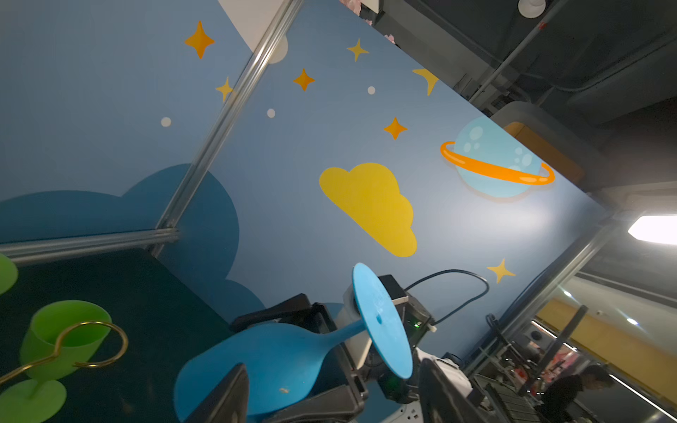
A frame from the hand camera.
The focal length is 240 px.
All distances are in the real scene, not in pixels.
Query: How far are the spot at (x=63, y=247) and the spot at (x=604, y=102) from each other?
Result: Close to 322.3 centimeters.
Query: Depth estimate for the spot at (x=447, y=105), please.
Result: I'd say 65.3 centimeters.
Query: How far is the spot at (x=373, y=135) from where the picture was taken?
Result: 68.9 centimeters from the camera.
